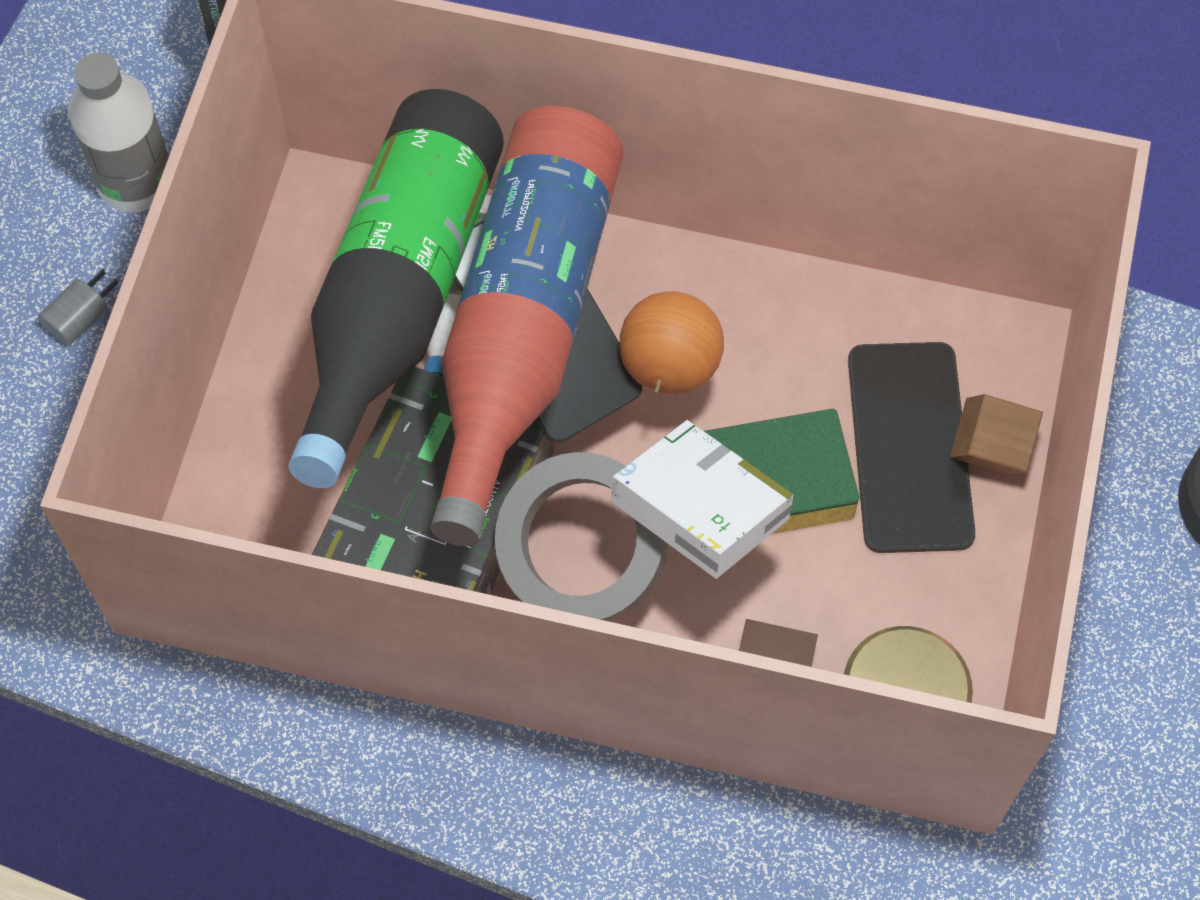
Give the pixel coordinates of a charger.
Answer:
[75,309]

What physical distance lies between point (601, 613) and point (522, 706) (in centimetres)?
8.0

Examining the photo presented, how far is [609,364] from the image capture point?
1.517 m

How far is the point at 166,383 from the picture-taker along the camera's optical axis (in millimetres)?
1493

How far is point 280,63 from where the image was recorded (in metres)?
1.571

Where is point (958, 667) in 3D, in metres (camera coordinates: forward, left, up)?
(1.471, -0.234, -0.142)

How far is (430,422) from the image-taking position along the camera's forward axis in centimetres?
151.4

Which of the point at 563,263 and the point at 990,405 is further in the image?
the point at 990,405

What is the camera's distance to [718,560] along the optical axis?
1384 millimetres

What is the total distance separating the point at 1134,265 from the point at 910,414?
32.92 inches

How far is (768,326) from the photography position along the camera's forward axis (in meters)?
1.614

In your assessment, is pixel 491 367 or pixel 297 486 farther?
pixel 297 486

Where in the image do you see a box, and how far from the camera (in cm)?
(701, 498), 140.9 cm

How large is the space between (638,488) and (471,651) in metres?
0.147

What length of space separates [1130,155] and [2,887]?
2.664 feet

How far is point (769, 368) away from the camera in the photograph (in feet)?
5.249

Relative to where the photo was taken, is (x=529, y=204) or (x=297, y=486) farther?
(x=297, y=486)

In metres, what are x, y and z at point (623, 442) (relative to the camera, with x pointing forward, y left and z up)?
(1.576, -0.016, 0.005)

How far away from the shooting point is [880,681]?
146.7 cm
